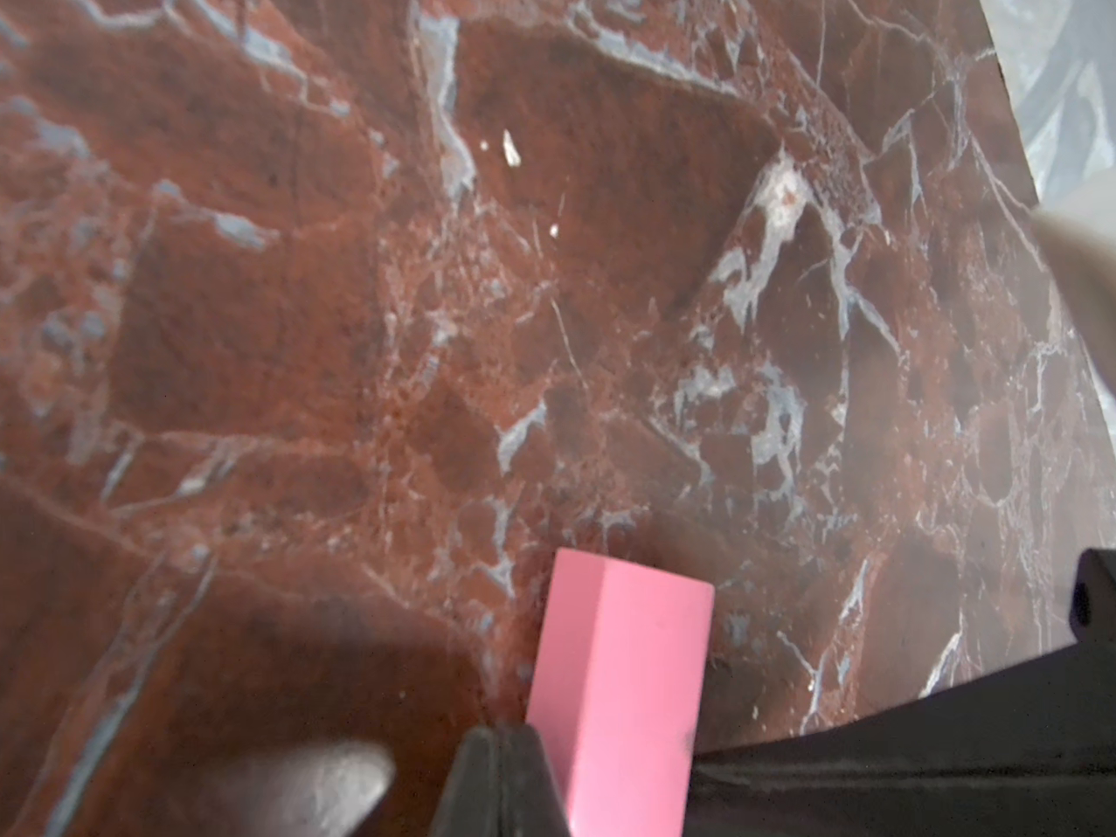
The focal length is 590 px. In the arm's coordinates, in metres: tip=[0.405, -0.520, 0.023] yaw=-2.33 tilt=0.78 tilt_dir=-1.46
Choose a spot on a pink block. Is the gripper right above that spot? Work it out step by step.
Pink block: at (625, 632)
Where the gripper would land: (482, 743)
Error right in the image ≈ 0.017 m
Error up in the image ≈ 0.018 m
Image right, in the arm's axes = (cos(yaw), sin(yaw)) = (cos(-2.33), sin(-2.33)) = (-0.688, -0.725)
Image up, in the arm's axes = (-sin(yaw), cos(yaw)) = (0.725, -0.688)
Move = error right × image right + error up × image up = 0.017 × (-0.688, -0.725) + 0.018 × (0.725, -0.688) = (0.001, -0.025) m
New position = tip + move = (0.405, -0.520) + (0.001, -0.025) = (0.406, -0.545) m
Distance to move = √(0.001² + (-0.025)²) = 0.025 m
Lined up (within 0.02 m)? 0.025 ≥ 0.02, so no
